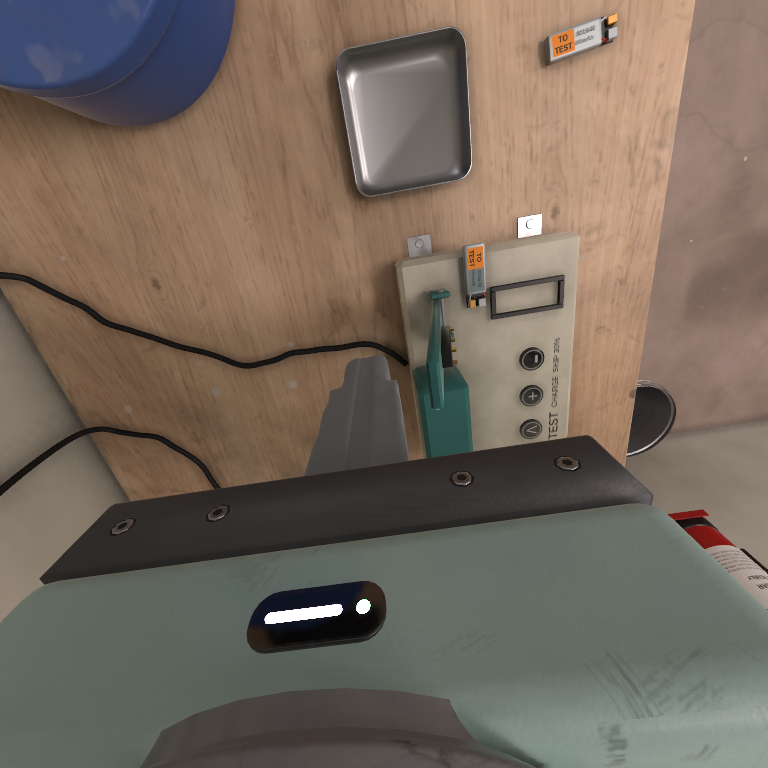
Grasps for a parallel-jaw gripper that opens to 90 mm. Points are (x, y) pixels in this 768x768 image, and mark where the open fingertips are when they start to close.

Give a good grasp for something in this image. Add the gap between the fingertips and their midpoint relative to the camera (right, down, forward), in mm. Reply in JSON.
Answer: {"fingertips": [[443, 116], [479, 109]], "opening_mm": 29, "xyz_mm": [61, -215, 269]}

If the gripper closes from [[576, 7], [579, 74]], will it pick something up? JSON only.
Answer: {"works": true}

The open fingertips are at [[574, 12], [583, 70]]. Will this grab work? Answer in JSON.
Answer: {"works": true}

